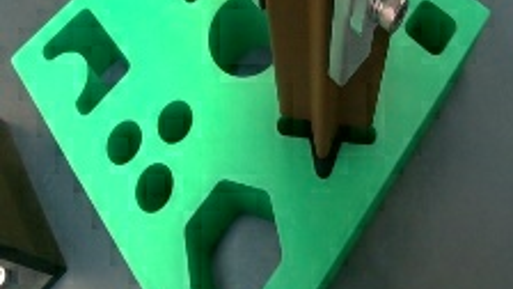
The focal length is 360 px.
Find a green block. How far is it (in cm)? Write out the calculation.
Position in the image: (138, 81)
Opposite edges: (60, 14), (369, 212)
Size in pixels = sqrt((369 - 60)^2 + (212 - 14)^2) = 367 px
True size: about 23.5 cm
Distance from the camera = focal length * true size / size in pixels = 360 * 23.5 / 367 = 23.1 cm
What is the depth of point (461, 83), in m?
0.26
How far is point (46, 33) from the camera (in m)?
0.25
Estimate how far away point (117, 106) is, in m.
0.22
